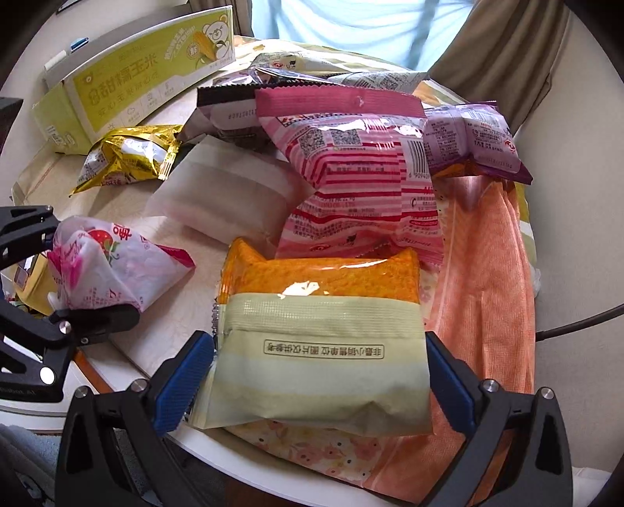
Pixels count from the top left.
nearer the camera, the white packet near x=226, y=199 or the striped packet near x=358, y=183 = the striped packet
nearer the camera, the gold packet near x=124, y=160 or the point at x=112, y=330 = the point at x=112, y=330
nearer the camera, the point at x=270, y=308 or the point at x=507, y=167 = the point at x=270, y=308
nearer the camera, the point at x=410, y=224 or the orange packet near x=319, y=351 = the orange packet near x=319, y=351
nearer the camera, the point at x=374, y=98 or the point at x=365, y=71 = the point at x=374, y=98
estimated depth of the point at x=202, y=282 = 5.4 inches
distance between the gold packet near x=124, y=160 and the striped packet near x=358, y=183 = 7.4 inches
